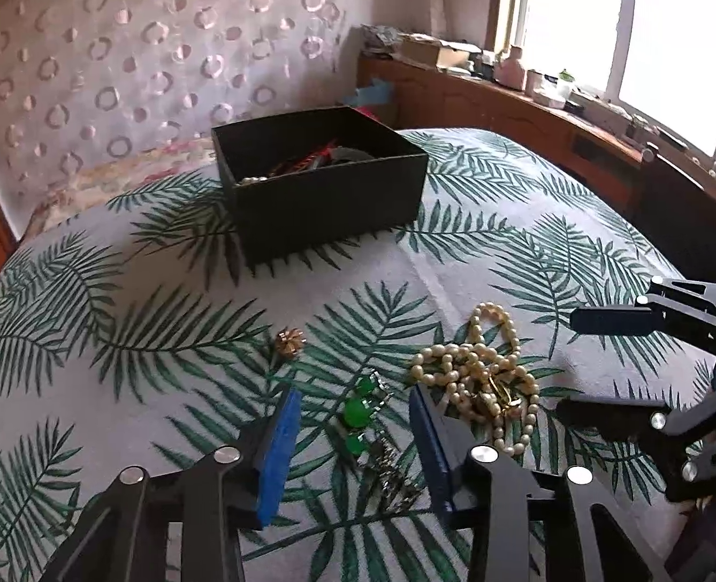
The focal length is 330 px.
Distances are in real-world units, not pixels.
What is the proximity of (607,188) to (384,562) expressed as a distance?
1.369 m

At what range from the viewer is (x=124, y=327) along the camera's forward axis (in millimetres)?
161

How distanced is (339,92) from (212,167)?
6.791 feet

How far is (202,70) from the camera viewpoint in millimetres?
1437

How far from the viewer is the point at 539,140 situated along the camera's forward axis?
44.54 inches

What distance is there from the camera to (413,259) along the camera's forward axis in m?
0.212

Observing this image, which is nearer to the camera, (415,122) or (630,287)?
(630,287)

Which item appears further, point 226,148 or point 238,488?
point 226,148

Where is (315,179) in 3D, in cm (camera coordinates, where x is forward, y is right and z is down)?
(17.8, -2.4, -6.3)

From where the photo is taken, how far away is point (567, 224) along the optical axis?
0.892 ft

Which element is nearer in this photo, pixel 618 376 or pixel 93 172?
pixel 618 376

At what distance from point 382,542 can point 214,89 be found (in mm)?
2141

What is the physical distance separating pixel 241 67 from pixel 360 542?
216.0cm

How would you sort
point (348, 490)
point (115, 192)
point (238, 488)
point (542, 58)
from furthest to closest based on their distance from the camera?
point (542, 58), point (115, 192), point (348, 490), point (238, 488)

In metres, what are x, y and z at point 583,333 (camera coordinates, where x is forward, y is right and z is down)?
(0.163, 0.135, 0.024)

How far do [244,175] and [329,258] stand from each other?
127mm

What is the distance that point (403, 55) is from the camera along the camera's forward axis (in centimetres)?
158.4

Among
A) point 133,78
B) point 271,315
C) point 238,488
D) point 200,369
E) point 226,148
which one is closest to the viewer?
point 238,488

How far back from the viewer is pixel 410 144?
21.4 cm

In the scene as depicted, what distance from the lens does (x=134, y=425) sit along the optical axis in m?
0.122

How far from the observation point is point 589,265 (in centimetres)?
23.0

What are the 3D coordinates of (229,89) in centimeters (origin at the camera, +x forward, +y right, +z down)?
(161.2, -76.5, -122.8)

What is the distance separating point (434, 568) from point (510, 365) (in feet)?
0.349
